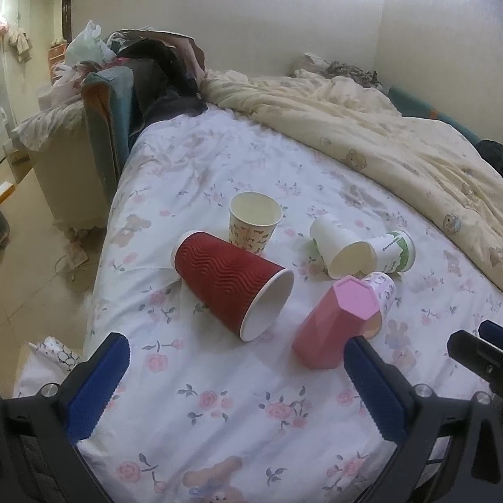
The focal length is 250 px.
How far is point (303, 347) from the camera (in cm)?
25.4
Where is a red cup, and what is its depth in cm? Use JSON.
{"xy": [246, 290], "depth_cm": 22.7}
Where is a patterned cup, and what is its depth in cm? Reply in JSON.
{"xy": [255, 214], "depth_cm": 31.4}
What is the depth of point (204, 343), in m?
0.257
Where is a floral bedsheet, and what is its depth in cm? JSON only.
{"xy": [210, 421], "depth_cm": 19.8}
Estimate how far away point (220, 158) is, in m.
0.516
